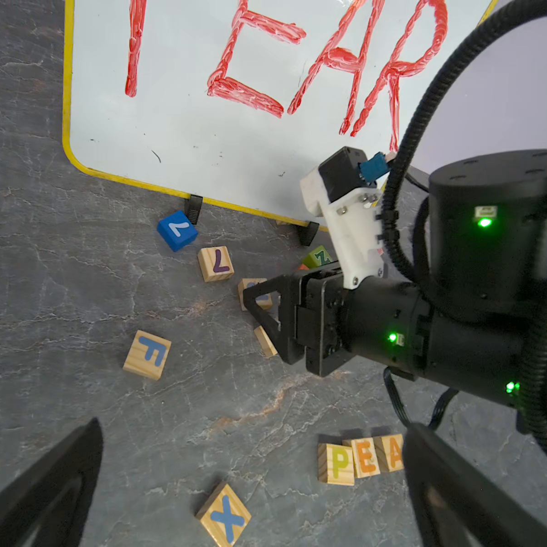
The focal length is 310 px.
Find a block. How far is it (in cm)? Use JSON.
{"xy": [149, 350], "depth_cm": 25.8}
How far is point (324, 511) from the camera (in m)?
0.280
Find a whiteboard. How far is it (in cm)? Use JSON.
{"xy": [180, 84], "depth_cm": 27.2}
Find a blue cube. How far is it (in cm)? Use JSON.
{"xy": [177, 230], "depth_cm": 31.5}
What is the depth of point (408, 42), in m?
0.295
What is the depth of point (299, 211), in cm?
37.9
